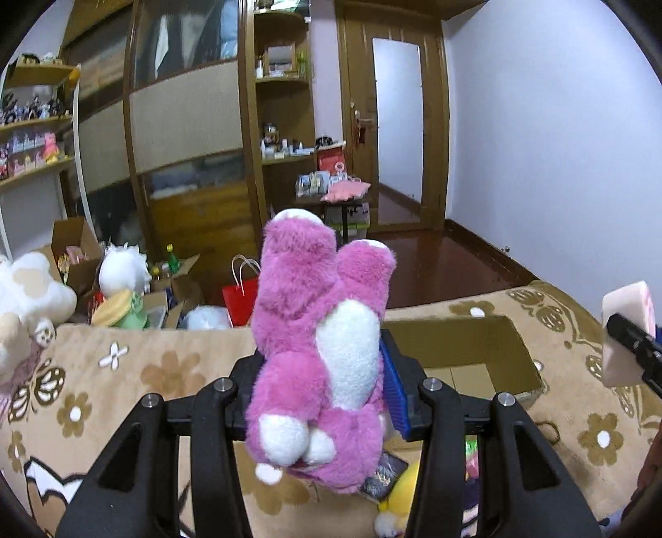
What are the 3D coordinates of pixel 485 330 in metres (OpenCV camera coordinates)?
(0.236, 0.090, 0.320)

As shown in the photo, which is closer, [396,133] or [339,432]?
[339,432]

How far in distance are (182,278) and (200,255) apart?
39.8 centimetres

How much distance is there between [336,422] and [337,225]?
154.7 cm

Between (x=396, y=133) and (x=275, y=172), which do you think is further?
(x=396, y=133)

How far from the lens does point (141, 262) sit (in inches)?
32.10

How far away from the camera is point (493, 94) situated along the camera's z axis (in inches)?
45.58

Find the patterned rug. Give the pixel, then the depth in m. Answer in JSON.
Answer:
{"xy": [166, 373], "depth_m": 0.379}

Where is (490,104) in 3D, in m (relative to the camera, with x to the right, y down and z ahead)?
(1.141, -1.160, 1.225)

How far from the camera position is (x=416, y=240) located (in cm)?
198.9

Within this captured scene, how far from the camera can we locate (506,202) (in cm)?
137.7

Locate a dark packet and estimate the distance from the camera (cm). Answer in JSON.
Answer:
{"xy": [383, 476], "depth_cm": 21.7}

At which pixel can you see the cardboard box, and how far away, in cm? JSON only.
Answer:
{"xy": [488, 356], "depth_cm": 34.1}

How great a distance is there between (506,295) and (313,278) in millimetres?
610

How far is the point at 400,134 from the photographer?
5.775 ft

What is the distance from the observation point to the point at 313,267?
88mm

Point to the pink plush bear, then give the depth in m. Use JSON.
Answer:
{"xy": [323, 352], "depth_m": 0.083}

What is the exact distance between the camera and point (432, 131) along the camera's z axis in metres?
1.737

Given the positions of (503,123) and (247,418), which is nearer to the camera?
(247,418)

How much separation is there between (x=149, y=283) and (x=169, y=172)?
2.129 ft

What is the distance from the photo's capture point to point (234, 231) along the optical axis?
135.7cm

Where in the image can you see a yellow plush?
(397, 497)
